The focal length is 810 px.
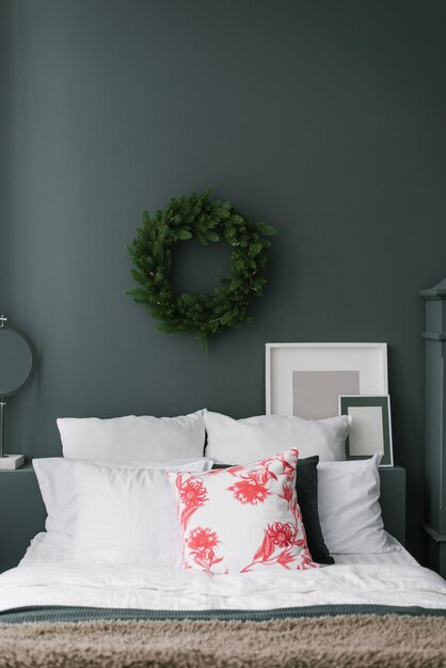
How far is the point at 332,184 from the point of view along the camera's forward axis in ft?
11.9

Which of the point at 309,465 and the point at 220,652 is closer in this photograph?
the point at 220,652

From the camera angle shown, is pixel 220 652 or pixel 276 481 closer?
pixel 220 652

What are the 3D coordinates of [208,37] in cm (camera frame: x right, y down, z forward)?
(-6, -131, 357)

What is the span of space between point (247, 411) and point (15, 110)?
167cm

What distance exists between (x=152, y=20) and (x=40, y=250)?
3.69 feet

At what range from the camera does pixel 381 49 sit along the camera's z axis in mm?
3627

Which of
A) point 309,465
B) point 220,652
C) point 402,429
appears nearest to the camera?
point 220,652

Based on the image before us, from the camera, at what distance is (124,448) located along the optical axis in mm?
3291

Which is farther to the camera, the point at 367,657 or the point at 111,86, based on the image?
the point at 111,86

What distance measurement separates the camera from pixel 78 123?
353 cm

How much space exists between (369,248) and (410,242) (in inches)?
7.4

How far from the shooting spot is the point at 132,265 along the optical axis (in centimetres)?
354

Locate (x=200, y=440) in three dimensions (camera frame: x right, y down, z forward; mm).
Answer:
(-97, 448, 3404)

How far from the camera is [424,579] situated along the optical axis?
8.52 ft

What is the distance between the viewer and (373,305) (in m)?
3.64

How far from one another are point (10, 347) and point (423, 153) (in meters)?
2.02

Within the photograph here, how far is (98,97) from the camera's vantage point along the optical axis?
3535 millimetres

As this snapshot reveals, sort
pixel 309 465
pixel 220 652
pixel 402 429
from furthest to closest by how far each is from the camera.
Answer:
pixel 402 429 → pixel 309 465 → pixel 220 652

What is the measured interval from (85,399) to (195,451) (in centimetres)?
56

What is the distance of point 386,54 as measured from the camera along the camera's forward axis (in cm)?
363

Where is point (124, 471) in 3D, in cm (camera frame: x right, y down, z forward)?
(-37, 51, 300)

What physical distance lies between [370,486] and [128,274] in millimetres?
1368
